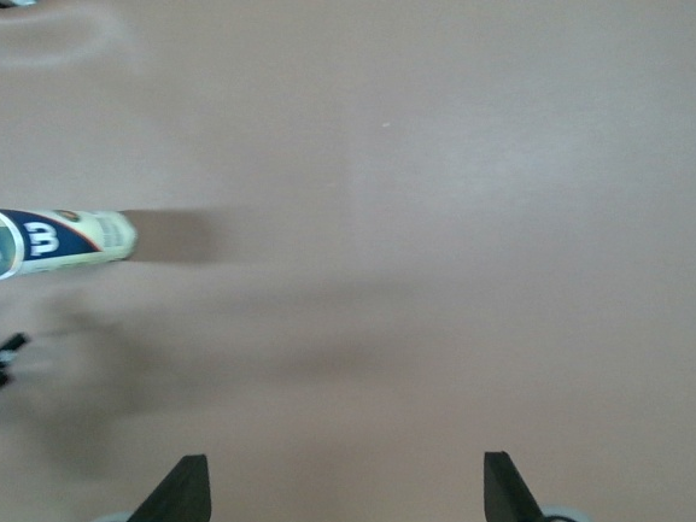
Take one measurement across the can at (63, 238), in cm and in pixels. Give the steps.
Actual size ≈ 6.9 cm
Edges: (63, 210), (63, 267)
Apparent size = 267 − 210 = 57 px
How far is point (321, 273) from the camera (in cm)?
65.6
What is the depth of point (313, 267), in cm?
65.6
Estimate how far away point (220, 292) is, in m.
0.675
